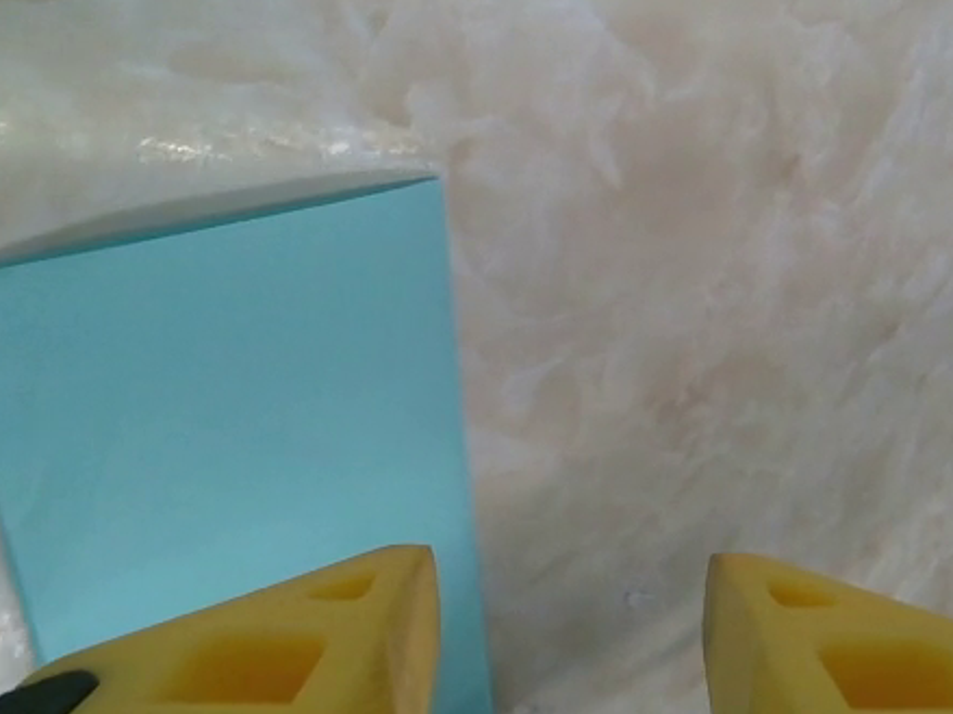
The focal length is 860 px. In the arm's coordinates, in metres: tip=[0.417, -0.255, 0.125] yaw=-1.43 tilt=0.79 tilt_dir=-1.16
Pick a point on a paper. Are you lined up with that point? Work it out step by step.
Paper: pixel (215, 411)
Where the gripper would land if lowered vertically: (197, 356)
Gap right in the picture ≈ 0.002 m
Gap up in the picture ≈ -0.012 m
Picture right, in the arm's axes = (cos(yaw), sin(yaw)) = (cos(-1.43), sin(-1.43)) = (0.140, -0.990)
Picture up, in the arm's axes = (-sin(yaw), cos(yaw)) = (0.990, 0.140)
Move = gap right * picture right + gap up * picture up = 0.002 * (0.140, -0.990) + (-0.012) * (0.990, 0.140) = (-0.012, -0.004) m
Goal = tip + move = (0.417, -0.255) + (-0.012, -0.004) = (0.405, -0.259) m
Length of the move = sqrt((-0.012)^2 + (-0.004)^2) = 0.013 m
Lined up (within 0.02 m)? 0.013 < 0.02, so yes
